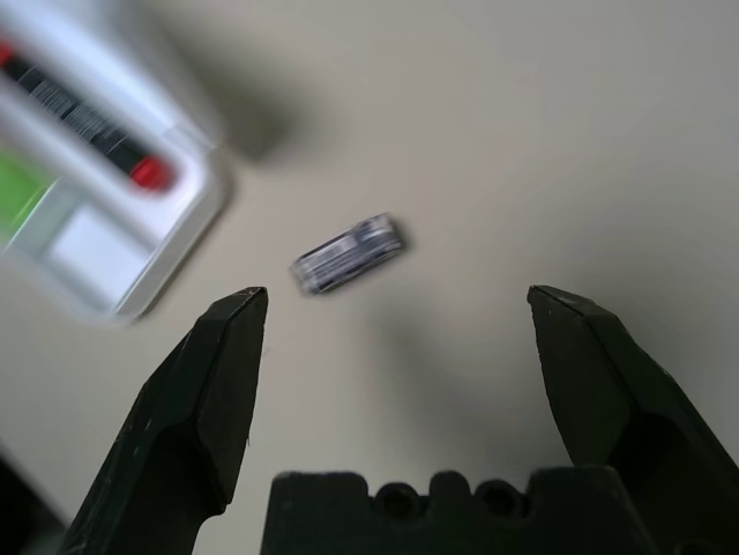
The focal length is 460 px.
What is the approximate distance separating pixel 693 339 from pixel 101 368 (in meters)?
0.237

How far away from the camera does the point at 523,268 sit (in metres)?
0.174

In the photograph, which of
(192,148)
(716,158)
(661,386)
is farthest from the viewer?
(192,148)

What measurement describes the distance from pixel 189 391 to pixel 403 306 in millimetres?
111

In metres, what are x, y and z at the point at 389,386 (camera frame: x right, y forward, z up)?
(0.011, 0.177, -0.042)

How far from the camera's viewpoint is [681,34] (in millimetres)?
175

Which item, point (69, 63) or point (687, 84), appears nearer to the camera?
point (687, 84)

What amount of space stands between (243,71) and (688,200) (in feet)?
0.630

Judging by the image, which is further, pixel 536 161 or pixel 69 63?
pixel 69 63

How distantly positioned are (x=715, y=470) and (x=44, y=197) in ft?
0.798

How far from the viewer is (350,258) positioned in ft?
0.590

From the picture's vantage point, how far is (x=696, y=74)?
0.564ft

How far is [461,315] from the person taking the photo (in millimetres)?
176

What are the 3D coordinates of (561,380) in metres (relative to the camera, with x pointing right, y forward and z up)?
(0.046, 0.103, -0.024)

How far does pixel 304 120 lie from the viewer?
200 millimetres

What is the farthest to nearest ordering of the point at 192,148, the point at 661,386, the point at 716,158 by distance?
the point at 192,148
the point at 716,158
the point at 661,386

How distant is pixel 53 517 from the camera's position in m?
0.196

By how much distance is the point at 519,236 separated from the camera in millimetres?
176

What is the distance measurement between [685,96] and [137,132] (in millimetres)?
224

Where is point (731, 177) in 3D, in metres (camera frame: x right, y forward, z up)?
(0.136, 0.165, 0.037)

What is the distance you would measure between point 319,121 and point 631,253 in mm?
136

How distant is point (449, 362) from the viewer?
0.573 ft

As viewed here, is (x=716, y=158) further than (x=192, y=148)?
No
